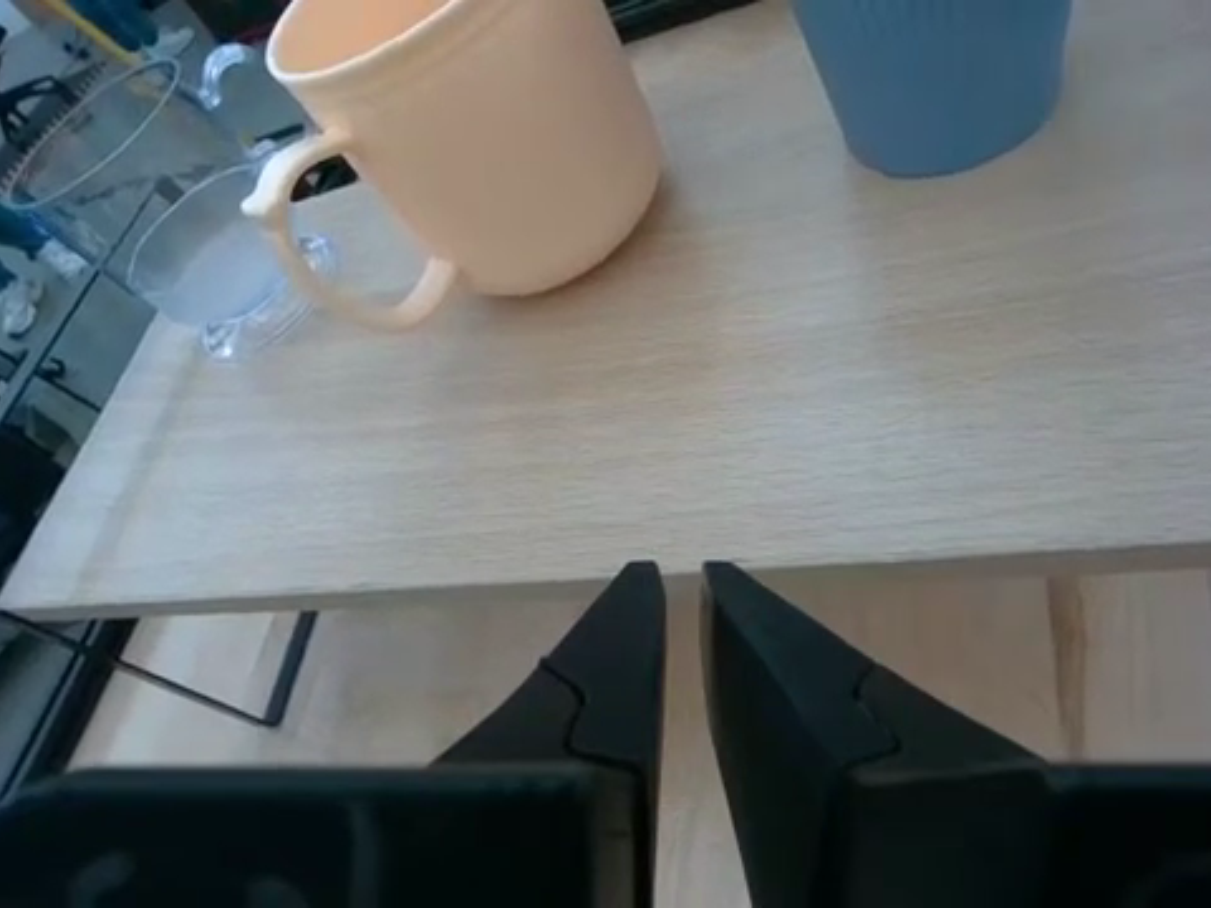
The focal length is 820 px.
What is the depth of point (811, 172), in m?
0.236
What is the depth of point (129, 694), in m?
0.459
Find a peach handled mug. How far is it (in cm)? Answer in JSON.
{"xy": [475, 99], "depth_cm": 19.4}
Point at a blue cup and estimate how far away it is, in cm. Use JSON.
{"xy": [939, 66], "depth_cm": 18.6}
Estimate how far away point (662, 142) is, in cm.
27.4
